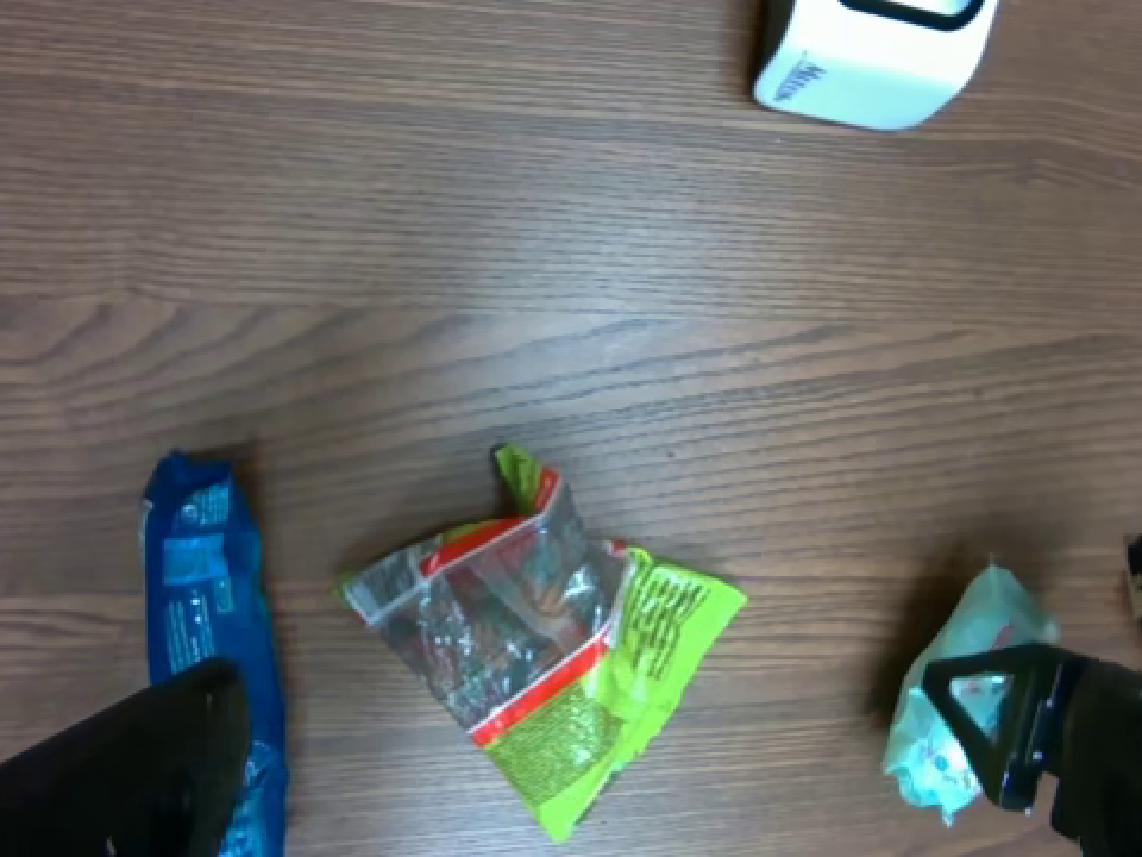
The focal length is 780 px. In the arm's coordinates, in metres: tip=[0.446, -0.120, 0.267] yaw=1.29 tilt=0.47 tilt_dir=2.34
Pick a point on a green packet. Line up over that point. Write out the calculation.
Green packet: at (555, 629)
Where the gripper would land: (501, 477)
Gap right in the image ≈ 0.020 m
Gap up in the image ≈ -0.061 m
Image right, in the arm's axes = (cos(yaw), sin(yaw)) = (cos(1.29), sin(1.29)) = (0.277, 0.961)
Image up, in the arm's axes = (-sin(yaw), cos(yaw)) = (-0.961, 0.277)
Move = gap right · image right + gap up · image up = 0.020 · (0.277, 0.961) + (-0.061) · (-0.961, 0.277) = (0.064, 0.002) m
Target = tip + move = (0.446, -0.120) + (0.064, 0.002) = (0.510, -0.118) m
Distance to move = √(0.064² + 0.002²) = 0.064 m
Lined up already (within 0.02 m)? 0.064 ≥ 0.02, so no
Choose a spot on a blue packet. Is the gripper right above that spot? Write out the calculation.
Blue packet: at (201, 543)
Where the gripper would land: (501, 477)
Gap right in the image ≈ -0.116 m
Gap up in the image ≈ -0.021 m
Image right, in the arm's axes = (cos(yaw), sin(yaw)) = (cos(1.29), sin(1.29)) = (0.277, 0.961)
Image up, in the arm's axes = (-sin(yaw), cos(yaw)) = (-0.961, 0.277)
Move = gap right · image right + gap up · image up = -0.116 · (0.277, 0.961) + (-0.021) · (-0.961, 0.277) = (-0.012, -0.117) m
Target = tip + move = (0.446, -0.120) + (-0.012, -0.117) = (0.434, -0.237) m
Distance to move = √((-0.012)² + (-0.117)²) = 0.118 m
Lined up (within 0.02 m)? 0.118 ≥ 0.02, so no
